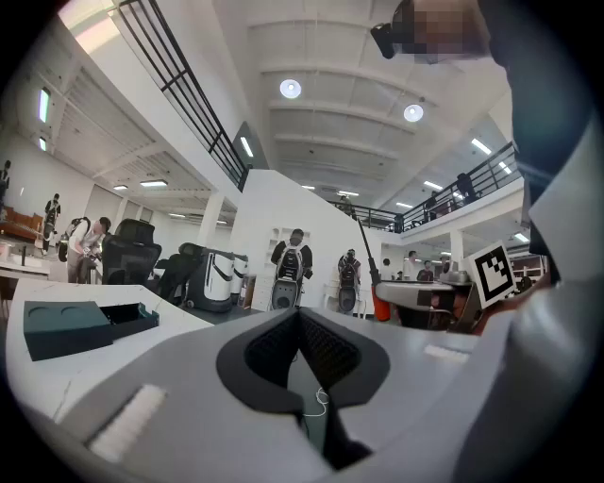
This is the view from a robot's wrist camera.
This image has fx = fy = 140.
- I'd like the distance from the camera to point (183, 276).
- about 135.8cm
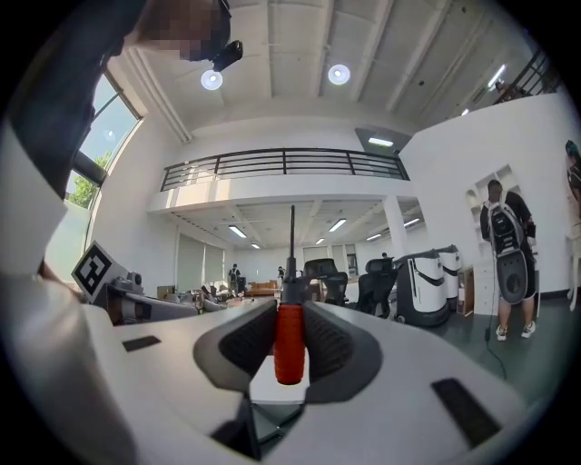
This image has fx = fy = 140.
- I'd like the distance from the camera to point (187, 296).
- about 286.7cm
